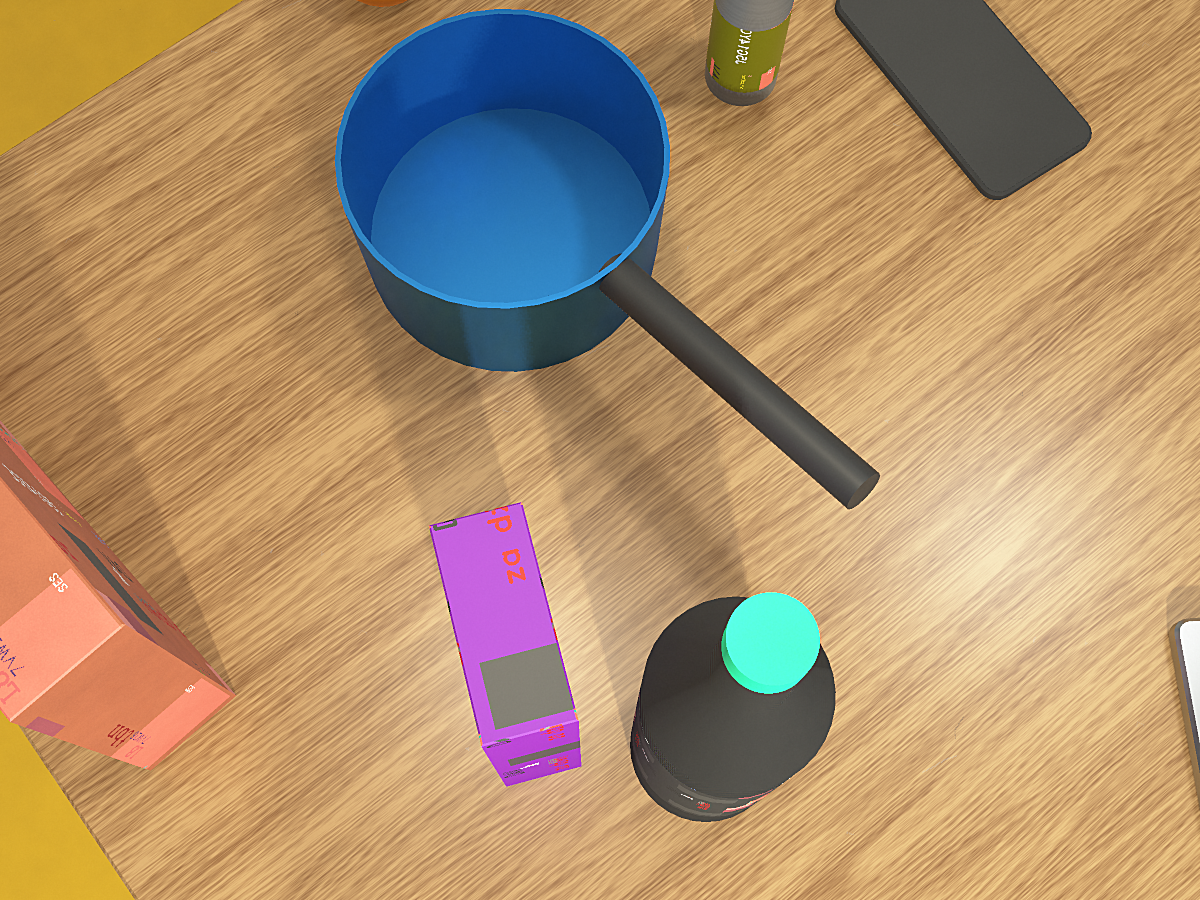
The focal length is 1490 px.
Input: I'd like to know which is nearer the camera: the pot at <535, 210> or the bottle at <731, 705>.
Output: bottle
Input: Tell me the distance from the camera to the box at <507, 644>. Use cm. Roughly is fine. Number only.
Output: 60
Input: For this image, is the camera closer to the spot at <798, 604> or not, when compared with the spot at <923, 682>?
Output: Yes.
Input: Please tell me whether the spot at <744, 362> or the spot at <431, 221> is farther from the camera.
Output: spot at <431, 221>
Input: is the spot at <206, 275> nearer to camera compared to the spot at <78, 674>
Output: No.
Input: Estimate how far from the lens the spot at <52, 492> is. Use cm. Roughly is fine. Number only.
Output: 75
